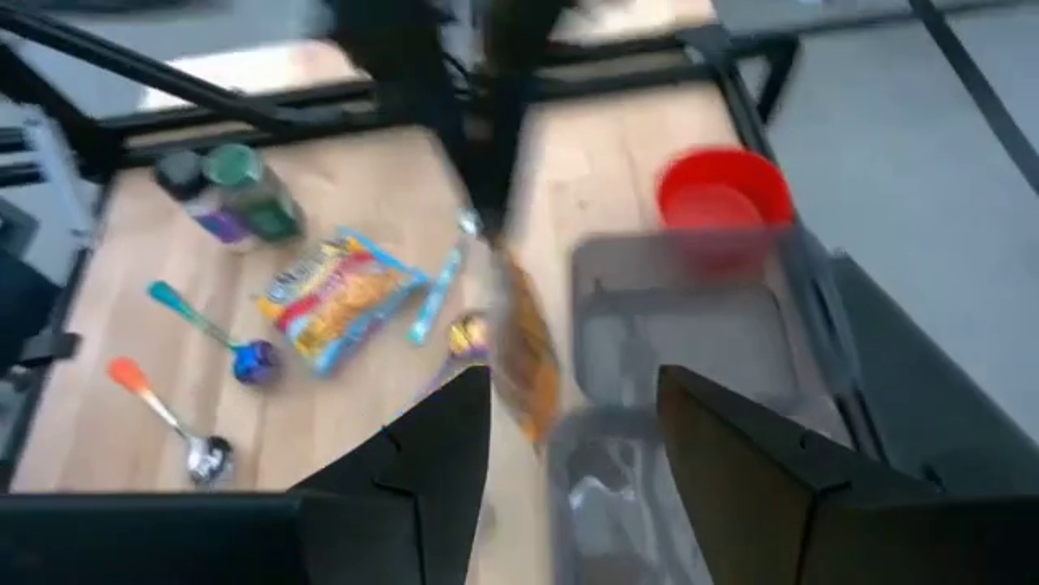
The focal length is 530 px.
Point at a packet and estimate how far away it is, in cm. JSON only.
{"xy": [344, 286], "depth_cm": 46.7}
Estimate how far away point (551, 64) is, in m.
0.138
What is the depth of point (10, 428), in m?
0.494
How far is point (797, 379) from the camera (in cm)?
43.3
